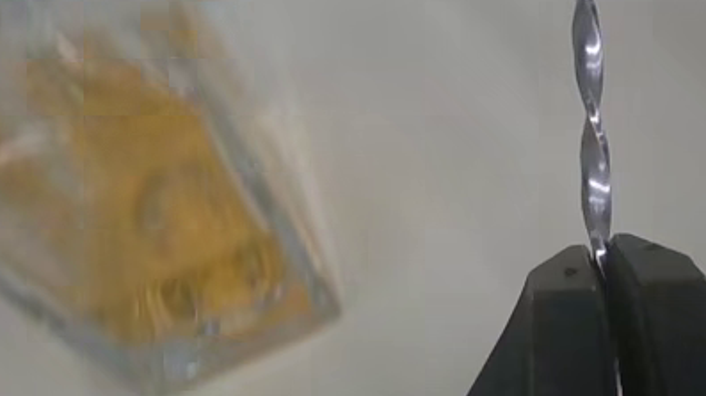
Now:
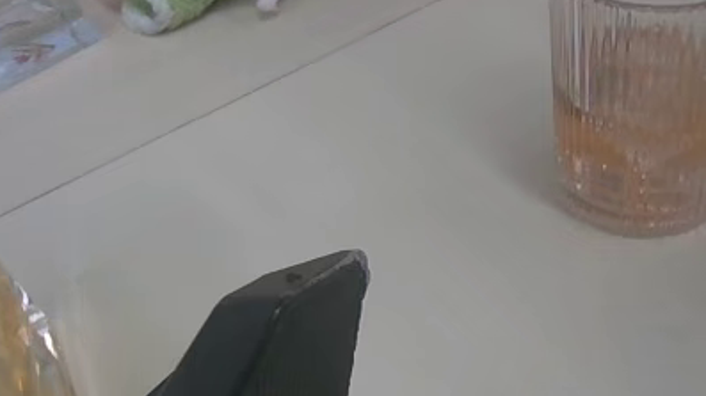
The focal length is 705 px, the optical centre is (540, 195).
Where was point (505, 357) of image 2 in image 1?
out of view
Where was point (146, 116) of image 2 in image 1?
out of view
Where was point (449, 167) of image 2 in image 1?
out of view
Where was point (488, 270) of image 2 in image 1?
out of view
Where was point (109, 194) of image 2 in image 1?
out of view
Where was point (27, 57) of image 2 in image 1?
out of view
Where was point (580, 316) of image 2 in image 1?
out of view
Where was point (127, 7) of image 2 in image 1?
out of view
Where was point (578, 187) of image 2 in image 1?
out of view
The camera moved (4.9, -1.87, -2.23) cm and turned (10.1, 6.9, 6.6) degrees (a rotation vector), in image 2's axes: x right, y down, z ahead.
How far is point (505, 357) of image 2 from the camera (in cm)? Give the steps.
Match in image 1: out of view, so can't triangulate
Estimated depth ~ 22.2 cm
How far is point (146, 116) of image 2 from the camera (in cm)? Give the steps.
Match in image 1: out of view, so can't triangulate
Estimated depth ~ 33.3 cm
